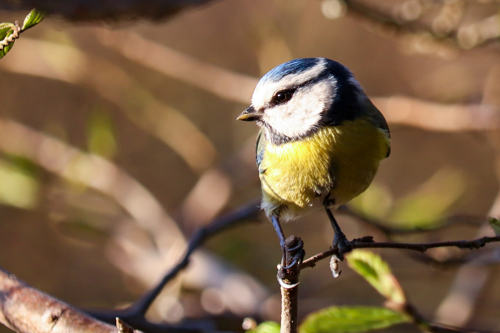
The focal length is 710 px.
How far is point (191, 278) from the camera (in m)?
0.38
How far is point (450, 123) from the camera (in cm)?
37.1
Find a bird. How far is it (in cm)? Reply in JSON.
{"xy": [314, 141], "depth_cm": 25.4}
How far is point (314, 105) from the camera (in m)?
0.26
